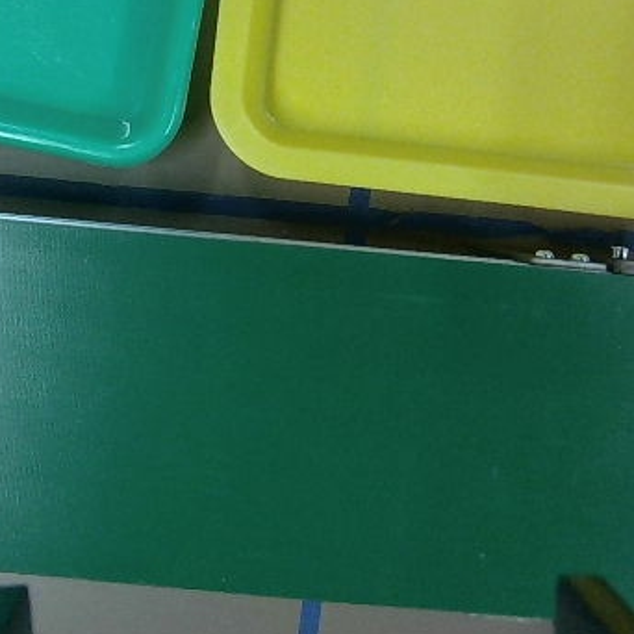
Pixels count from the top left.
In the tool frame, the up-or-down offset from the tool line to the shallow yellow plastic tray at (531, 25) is 15 centimeters up.
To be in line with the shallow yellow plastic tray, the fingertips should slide 13 centimeters right.
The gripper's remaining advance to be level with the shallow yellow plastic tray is 25 centimeters.
